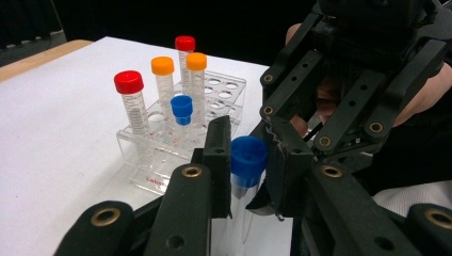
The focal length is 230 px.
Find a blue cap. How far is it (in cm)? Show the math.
Pixel: (248, 147)
Opposite edges: (249, 136), (249, 187)
Apparent size = 187 − 136 = 51 px
Physical size ≈ 2.1 cm
Distance = focal length × physical size / apparent size = 230 × 2.1 / 51 = 9.5 cm
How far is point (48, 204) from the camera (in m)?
0.228
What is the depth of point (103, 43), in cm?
55.1
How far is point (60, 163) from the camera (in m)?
0.268
